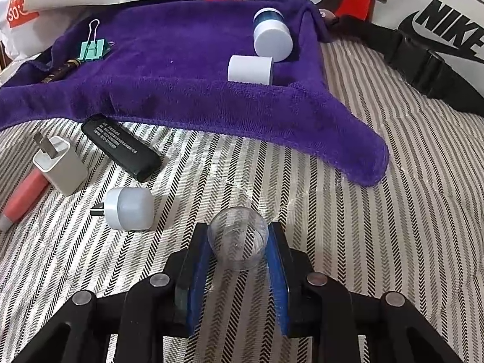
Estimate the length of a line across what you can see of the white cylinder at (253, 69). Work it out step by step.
Real span: about 3.1 cm
Edge pixels: (228, 68), (272, 71)
Span in the image = sqrt((272 - 228)^2 + (71 - 68)^2) = 44 px
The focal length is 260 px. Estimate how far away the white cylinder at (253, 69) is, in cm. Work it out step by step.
Distance = focal length * real span / span in the image = 260 * 3.1 / 44 = 18.3 cm
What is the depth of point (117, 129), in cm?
16.8
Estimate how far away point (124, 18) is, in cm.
30.5
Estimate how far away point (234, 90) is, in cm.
14.6
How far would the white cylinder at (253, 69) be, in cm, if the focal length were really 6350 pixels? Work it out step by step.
Distance = focal length * real span / span in the image = 6350 * 3.1 / 44 = 447.4 cm
